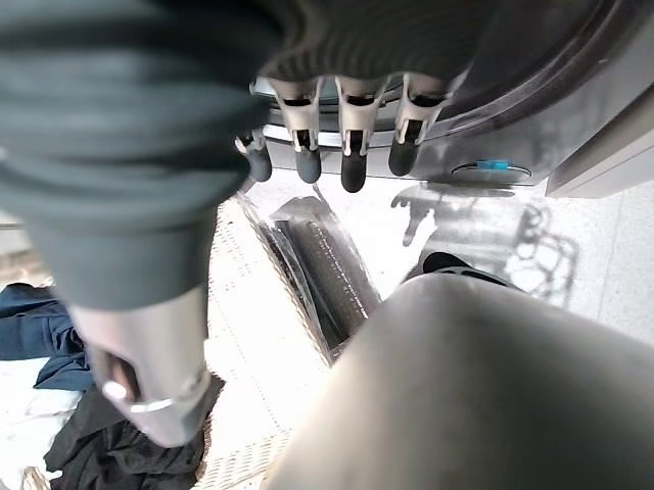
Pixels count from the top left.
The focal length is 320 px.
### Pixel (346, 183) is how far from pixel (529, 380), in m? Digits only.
0.129

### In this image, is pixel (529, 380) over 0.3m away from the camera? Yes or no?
no

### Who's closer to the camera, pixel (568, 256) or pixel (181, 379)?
pixel (181, 379)

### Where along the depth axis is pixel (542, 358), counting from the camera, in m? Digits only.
0.111

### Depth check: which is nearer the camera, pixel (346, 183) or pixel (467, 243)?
pixel (346, 183)

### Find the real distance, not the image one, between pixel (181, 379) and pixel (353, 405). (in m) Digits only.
0.069

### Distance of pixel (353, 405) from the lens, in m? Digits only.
0.113

